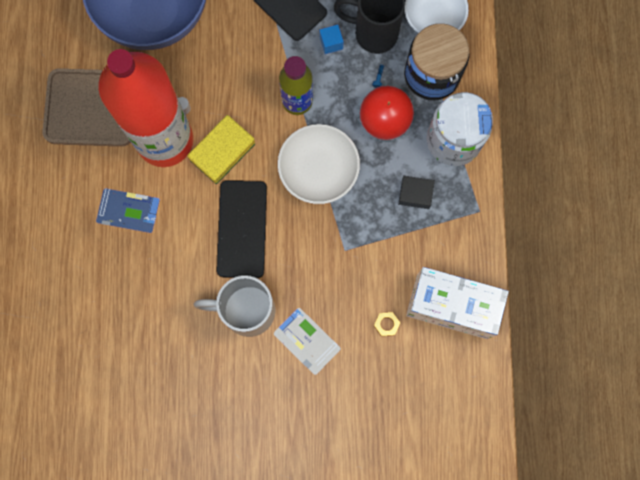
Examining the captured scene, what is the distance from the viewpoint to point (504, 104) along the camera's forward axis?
2288 mm

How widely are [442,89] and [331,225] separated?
10.13 inches

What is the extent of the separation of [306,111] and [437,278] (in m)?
0.329

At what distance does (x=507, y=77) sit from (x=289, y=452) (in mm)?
1360

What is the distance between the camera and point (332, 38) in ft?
4.437

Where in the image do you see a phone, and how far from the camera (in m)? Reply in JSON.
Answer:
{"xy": [241, 229], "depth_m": 1.323}

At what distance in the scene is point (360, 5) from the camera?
128.1 centimetres

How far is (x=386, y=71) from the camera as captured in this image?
4.508ft

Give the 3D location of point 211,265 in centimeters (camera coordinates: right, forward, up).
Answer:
(-16.0, 132.1, -3.8)

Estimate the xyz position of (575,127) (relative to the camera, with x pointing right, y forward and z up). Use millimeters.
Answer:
(648, 2277, 285)

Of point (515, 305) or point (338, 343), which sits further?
point (515, 305)

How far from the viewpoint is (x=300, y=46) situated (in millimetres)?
1381

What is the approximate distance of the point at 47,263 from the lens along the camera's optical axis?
1321mm

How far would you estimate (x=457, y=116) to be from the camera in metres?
1.252

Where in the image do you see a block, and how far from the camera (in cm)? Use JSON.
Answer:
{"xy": [331, 39], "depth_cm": 135.2}

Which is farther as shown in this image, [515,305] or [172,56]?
[515,305]

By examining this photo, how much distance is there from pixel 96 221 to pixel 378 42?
0.496 m

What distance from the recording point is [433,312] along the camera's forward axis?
4.040 ft

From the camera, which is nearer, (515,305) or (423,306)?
(423,306)
